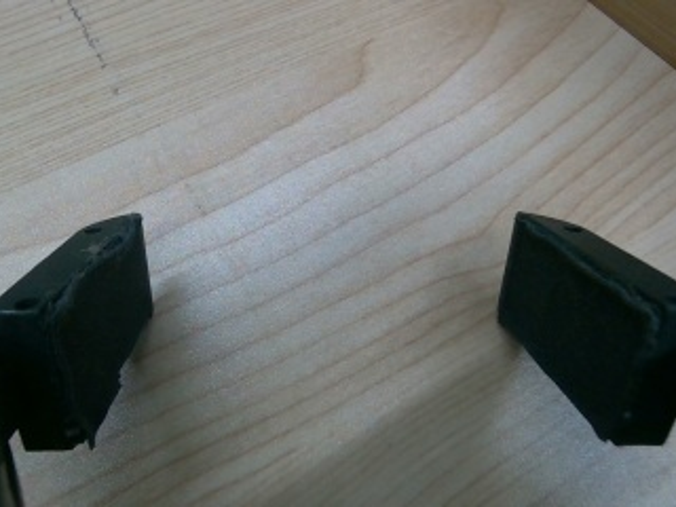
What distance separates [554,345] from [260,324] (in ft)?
0.182

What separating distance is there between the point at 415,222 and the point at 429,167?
0.017 meters

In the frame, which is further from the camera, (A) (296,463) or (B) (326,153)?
(B) (326,153)

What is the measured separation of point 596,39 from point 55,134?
0.158 metres

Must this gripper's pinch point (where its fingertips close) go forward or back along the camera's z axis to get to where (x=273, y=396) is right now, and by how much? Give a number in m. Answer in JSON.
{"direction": "back", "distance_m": 0.020}

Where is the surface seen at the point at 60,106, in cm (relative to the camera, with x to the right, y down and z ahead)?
(-7.5, -4.0, 11.7)

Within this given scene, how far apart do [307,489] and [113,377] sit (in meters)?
0.042

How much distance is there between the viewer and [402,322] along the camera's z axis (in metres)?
0.101

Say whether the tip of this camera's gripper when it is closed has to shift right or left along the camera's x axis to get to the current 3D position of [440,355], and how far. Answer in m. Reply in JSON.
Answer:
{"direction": "right", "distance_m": 0.022}

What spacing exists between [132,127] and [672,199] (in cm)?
13.9

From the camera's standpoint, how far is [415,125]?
0.124 metres

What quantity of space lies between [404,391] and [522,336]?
0.026 m

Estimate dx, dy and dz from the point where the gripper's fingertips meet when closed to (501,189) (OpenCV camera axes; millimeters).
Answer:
(41, -18, 7)

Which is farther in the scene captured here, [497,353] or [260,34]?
[260,34]

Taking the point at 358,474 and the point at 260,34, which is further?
the point at 260,34

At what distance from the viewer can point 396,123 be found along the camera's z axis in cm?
12.4

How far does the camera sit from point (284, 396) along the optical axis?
0.303 ft

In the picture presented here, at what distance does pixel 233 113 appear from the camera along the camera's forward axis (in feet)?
0.397

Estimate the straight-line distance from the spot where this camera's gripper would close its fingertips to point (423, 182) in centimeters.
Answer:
3.0

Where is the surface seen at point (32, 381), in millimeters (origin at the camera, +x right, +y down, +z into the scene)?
(-42, 18, 59)

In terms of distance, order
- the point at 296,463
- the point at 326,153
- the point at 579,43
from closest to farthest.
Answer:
the point at 296,463 < the point at 326,153 < the point at 579,43

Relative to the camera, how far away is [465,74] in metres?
0.134

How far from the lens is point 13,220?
10.2 centimetres

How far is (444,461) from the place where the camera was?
90mm

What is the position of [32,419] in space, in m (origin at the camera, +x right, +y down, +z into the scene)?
(-0.043, 0.024, 0.061)

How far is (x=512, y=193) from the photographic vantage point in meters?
0.118

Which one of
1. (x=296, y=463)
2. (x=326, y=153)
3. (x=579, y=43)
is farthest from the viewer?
(x=579, y=43)
